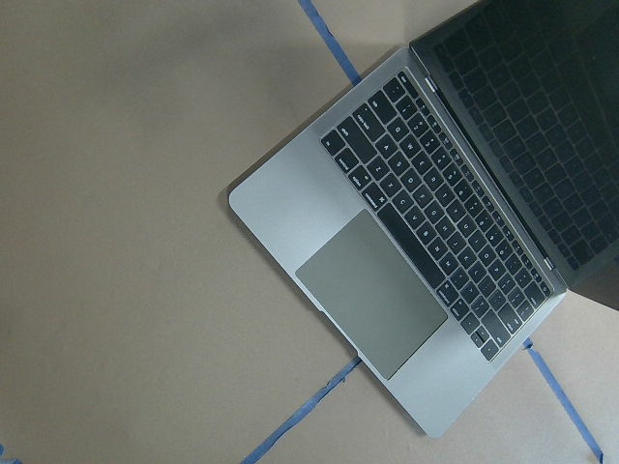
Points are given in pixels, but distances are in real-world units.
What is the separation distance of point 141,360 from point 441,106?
337mm

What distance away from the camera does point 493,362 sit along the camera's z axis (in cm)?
44.9

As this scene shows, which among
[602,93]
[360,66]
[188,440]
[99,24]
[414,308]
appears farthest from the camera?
[602,93]

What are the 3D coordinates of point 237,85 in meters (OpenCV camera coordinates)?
(-0.058, -0.119, 0.359)

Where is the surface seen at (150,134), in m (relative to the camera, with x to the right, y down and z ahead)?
(-0.121, -0.076, 0.341)

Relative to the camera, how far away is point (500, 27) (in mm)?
419

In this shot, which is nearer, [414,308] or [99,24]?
[99,24]

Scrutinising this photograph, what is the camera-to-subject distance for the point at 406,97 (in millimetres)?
402

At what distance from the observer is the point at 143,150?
340 mm

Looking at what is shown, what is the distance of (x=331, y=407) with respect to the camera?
40.3 centimetres

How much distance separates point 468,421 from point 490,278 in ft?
0.481

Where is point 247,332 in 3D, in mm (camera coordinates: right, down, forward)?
(-52, 81, 374)

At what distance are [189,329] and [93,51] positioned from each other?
220 millimetres

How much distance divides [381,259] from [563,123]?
9.25 inches

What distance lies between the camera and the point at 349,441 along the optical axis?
1.348ft

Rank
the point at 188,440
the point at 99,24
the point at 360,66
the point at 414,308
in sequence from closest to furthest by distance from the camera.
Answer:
the point at 99,24, the point at 188,440, the point at 360,66, the point at 414,308

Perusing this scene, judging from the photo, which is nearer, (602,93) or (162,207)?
(162,207)

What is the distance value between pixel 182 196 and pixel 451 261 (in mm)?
252

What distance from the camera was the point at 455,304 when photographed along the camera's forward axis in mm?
431

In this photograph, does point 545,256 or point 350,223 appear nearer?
point 350,223

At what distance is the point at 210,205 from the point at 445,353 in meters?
0.260

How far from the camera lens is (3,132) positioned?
0.311 m

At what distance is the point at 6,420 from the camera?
0.322 m
